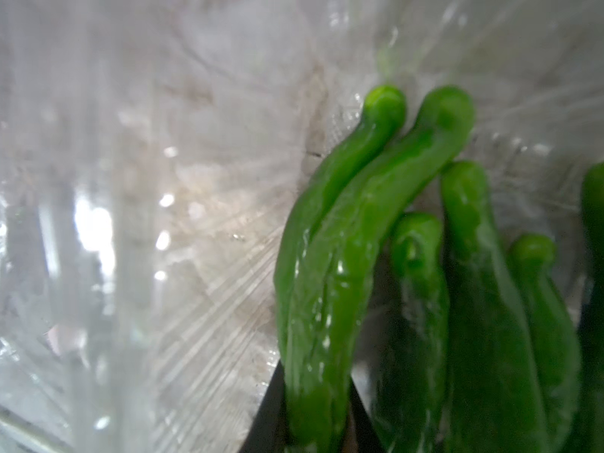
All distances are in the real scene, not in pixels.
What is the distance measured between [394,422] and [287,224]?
0.225 feet

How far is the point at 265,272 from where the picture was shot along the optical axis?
92 millimetres

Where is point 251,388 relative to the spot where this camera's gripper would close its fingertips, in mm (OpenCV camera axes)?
(-26, 15, 15)

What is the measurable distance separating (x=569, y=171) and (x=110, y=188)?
0.14 metres

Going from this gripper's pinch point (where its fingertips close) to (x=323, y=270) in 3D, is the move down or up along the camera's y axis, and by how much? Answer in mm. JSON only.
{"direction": "up", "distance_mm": 40}

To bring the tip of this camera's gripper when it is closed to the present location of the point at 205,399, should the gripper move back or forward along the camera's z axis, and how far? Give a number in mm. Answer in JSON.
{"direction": "forward", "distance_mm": 23}

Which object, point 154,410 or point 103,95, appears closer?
point 103,95

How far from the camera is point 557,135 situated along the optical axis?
0.208ft

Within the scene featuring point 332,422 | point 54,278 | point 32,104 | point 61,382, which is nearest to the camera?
point 332,422

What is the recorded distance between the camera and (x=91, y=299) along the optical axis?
11.1 cm

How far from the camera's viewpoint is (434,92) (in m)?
0.07

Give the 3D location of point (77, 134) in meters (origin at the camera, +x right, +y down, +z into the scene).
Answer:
(-0.075, -0.029, 0.088)

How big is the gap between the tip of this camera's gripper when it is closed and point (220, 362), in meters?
0.04

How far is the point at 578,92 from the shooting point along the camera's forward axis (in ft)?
0.20

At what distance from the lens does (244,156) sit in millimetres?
80

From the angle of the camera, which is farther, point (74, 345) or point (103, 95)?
point (74, 345)

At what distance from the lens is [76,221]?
10.0 cm

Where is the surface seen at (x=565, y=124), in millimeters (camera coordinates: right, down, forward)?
(68, -24, 62)

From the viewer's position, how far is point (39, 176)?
0.317 feet

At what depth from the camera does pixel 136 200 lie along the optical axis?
0.302 ft

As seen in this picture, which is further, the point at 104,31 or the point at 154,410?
the point at 154,410

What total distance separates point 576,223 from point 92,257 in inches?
6.48

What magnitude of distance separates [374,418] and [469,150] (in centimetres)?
8.5

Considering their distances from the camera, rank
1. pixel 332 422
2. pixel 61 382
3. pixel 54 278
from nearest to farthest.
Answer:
1. pixel 332 422
2. pixel 54 278
3. pixel 61 382

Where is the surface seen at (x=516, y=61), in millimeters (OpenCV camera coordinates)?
(53, -38, 60)

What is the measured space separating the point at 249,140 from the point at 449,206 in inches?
2.41
